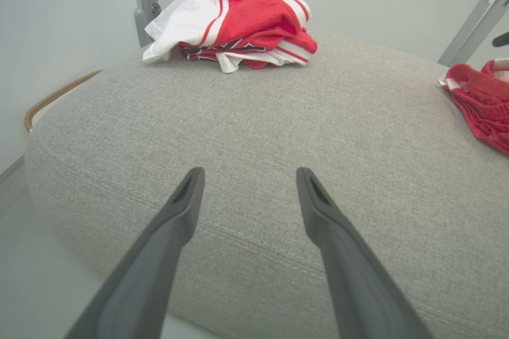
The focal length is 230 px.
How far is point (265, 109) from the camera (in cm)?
24.0
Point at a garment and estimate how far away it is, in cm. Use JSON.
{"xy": [229, 32], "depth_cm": 25.2}
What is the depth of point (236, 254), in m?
0.18
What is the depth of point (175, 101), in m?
0.24
